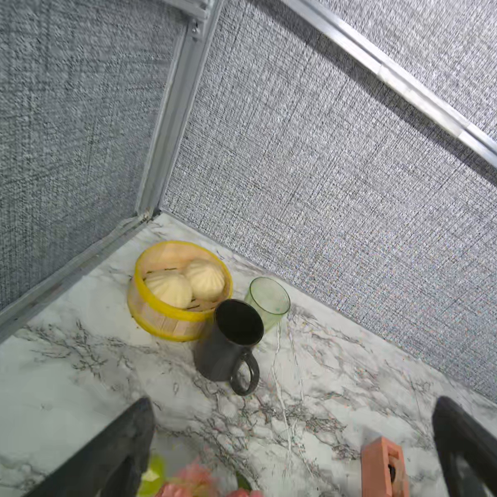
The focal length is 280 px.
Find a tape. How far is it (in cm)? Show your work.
Pixel: (382, 467)
Edges: (361, 467), (405, 466)
Apparent span = √((405 − 361)² + (467 − 466)²) = 44 px
True span ≈ 6.9 cm
Depth = focal length × true span / apparent span = 280 × 6.9 / 44 = 43.9 cm
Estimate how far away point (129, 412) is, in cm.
8.3
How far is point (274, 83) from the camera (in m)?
0.55
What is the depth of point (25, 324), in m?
0.36
